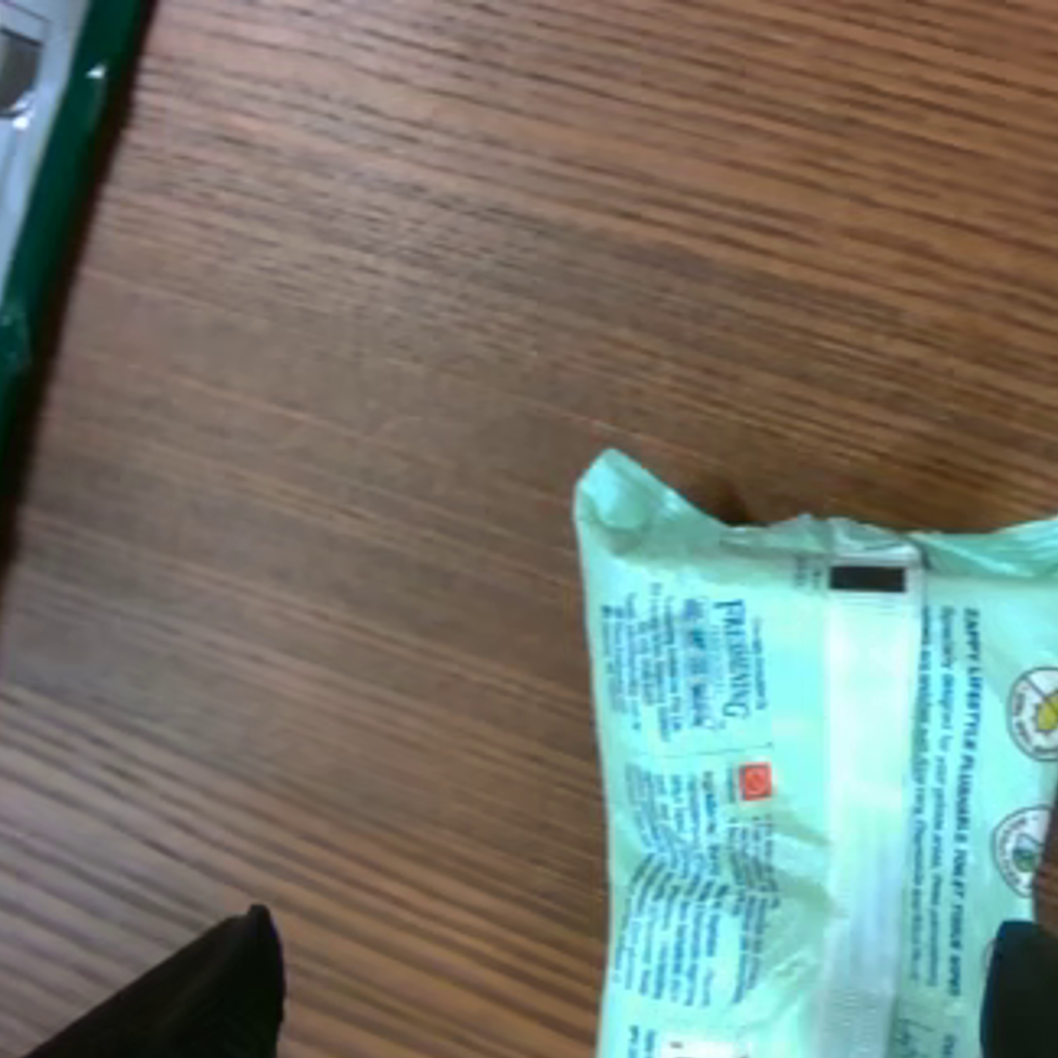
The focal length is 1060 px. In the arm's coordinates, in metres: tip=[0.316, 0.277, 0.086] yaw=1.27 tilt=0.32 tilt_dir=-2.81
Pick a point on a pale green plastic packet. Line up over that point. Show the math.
Pale green plastic packet: pixel (841, 662)
Where the gripper would land: (711, 753)
Gap right in the image: about 0.017 m
Gap up in the image: about 0.015 m
Image right, in the arm's axes = (cos(yaw), sin(yaw)) = (cos(1.27), sin(1.27)) = (0.296, 0.955)
Image up, in the arm's axes = (-sin(yaw), cos(yaw)) = (-0.955, 0.296)
Move = gap right * image right + gap up * image up = 0.017 * (0.296, 0.955) + 0.015 * (-0.955, 0.296) = (-0.009, 0.021) m
Target = tip + move = (0.316, 0.277) + (-0.009, 0.021) = (0.307, 0.298) m
Distance to move = sqrt((-0.009)^2 + 0.021^2) = 0.023 m
Already lined up (within 0.02 m)? 0.023 >= 0.02, so no
